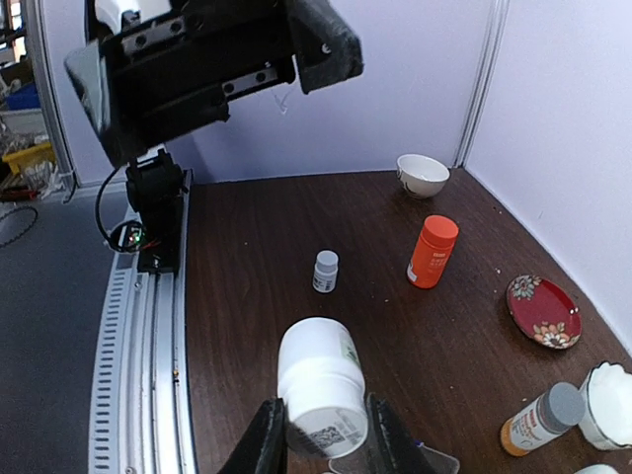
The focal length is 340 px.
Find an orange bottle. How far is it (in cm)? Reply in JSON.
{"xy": [437, 237], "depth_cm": 44.2}
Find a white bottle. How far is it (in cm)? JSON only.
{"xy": [326, 269], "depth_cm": 45.5}
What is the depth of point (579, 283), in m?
0.55
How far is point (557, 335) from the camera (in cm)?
43.3
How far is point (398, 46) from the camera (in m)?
0.66
